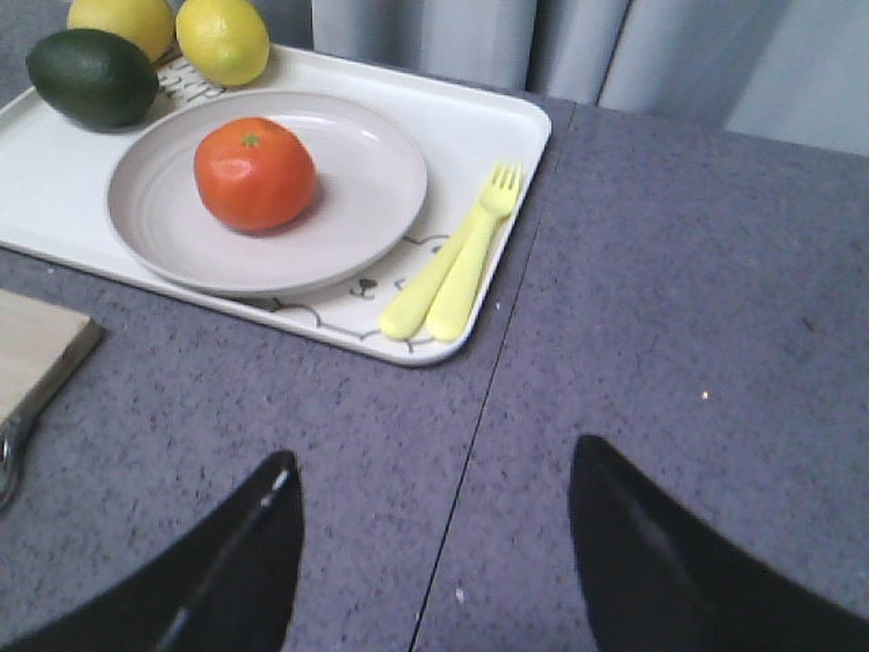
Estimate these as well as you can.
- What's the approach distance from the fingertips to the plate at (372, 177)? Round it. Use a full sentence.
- Moving straight along its axis, the tool tip reaches the level of the plate at (372, 177) after 0.38 metres.
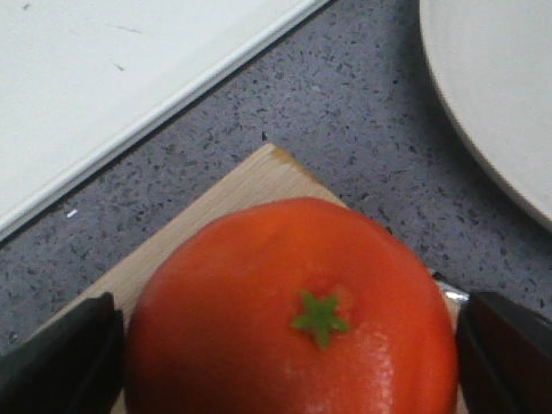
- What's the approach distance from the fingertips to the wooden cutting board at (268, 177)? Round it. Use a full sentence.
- Moving straight along its axis, the tool tip reaches the level of the wooden cutting board at (268, 177) after 0.06 metres.
